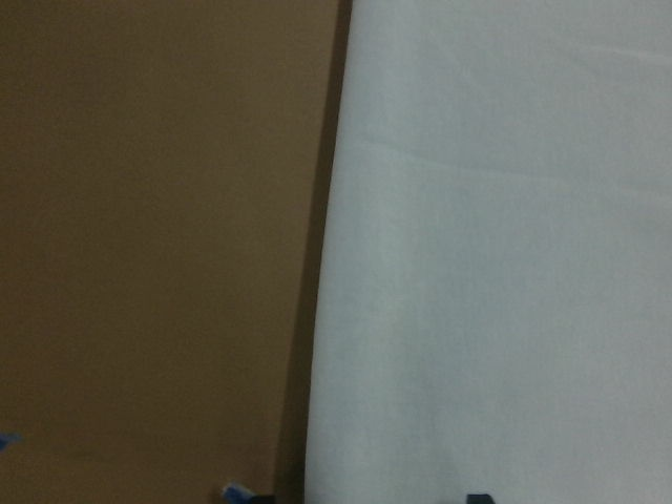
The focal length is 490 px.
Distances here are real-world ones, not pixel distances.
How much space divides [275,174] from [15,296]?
8.6cm

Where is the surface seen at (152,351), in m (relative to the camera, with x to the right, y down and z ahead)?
(-0.057, 0.030, 0.152)

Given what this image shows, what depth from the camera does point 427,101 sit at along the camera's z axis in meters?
0.177

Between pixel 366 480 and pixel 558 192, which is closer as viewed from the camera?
pixel 366 480

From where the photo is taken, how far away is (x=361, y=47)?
0.172 m

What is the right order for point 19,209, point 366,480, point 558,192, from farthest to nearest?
point 558,192, point 366,480, point 19,209

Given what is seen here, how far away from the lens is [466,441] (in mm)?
175

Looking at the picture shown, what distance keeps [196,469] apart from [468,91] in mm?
161

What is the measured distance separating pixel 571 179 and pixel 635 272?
1.86 inches

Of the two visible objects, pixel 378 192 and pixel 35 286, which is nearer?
pixel 35 286

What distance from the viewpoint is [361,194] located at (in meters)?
0.170

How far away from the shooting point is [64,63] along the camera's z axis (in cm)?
14.9

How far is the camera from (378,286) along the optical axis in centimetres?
16.9

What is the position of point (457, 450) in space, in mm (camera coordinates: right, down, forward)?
(43, 70, 174)

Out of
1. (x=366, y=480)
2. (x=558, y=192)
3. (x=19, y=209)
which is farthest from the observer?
(x=558, y=192)

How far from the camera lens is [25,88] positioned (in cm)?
14.6

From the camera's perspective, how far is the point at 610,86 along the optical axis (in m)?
0.197

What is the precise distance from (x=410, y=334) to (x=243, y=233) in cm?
6.7

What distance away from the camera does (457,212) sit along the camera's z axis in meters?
0.178

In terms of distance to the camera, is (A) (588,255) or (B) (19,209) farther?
(A) (588,255)

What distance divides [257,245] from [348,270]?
3.2 cm

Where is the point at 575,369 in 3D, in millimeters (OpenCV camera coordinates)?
(92, 44, 187)

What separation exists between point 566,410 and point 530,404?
1.6cm
